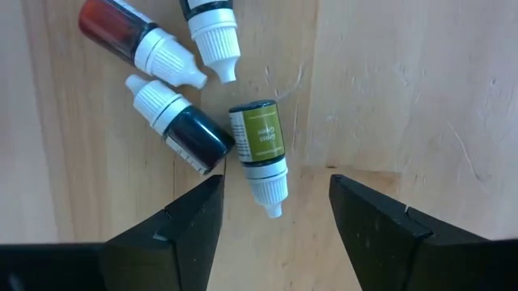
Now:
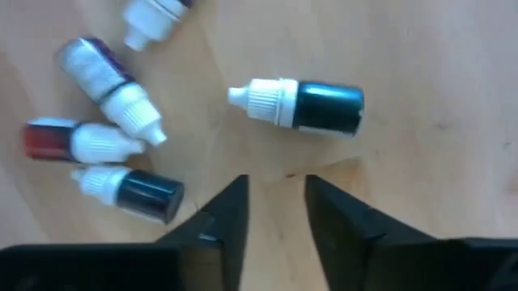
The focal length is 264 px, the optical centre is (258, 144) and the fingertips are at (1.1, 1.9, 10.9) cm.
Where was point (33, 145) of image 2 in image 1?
[93, 19]
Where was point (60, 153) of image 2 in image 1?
[119, 47]
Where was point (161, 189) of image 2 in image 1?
[219, 142]
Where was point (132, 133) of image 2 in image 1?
[207, 60]
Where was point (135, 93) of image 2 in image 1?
[229, 19]
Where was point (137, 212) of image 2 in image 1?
[180, 150]
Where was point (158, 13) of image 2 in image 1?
out of view
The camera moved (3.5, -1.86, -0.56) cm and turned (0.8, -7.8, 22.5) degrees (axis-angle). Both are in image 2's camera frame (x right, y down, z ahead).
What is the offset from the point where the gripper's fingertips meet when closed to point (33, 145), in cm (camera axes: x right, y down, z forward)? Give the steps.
In image 1: (93, 19)
Lens distortion: small
With the camera's turn undone = (93, 19) rotated by (-0.8, 7.8, -22.5) degrees = (109, 93)
Shift in x = 109 − 33 = 76 px
Pixels from centre = 109 − 258 = -149 px
Depth = (focal length × move right − pixels from centre × move ahead) / shift = (264 × 3.5 − (-149) × (-0.56)) / 76 = (924 − 83.44) / 76 = 840.56 / 76 = 11.1 cm
Right of the camera ≈ -9.6 cm
Down from the camera ≈ 0.1 cm
From the fingertips = (right, down, depth) − fingertips = (-9.6, 0.1, 11.1) − (1.1, 1.9, 10.9) = (-10.7, -1.8, 0.2) cm
Between the fingers? no
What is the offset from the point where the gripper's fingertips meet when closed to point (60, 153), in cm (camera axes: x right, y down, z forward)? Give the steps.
In image 1: (119, 47)
Lens distortion: small
With the camera's turn undone = (119, 47) rotated by (-0.8, 7.8, -22.5) degrees = (138, 107)
Shift in x = 138 − 60 = 78 px
Pixels from centre = 138 − 258 = -120 px
Depth = (focal length × move right − pixels from centre × move ahead) / shift = (264 × 3.5 − (-120) × (-0.56)) / 78 = (924 − 67.2) / 78 = 856.8 / 78 = 11.0 cm
Right of the camera ≈ -8.4 cm
Down from the camera ≈ 0.4 cm
From the fingertips = (right, down, depth) − fingertips = (-8.4, 0.4, 11.0) − (1.1, 1.9, 10.9) = (-9.5, -1.5, 0.1) cm
Between the fingers? no
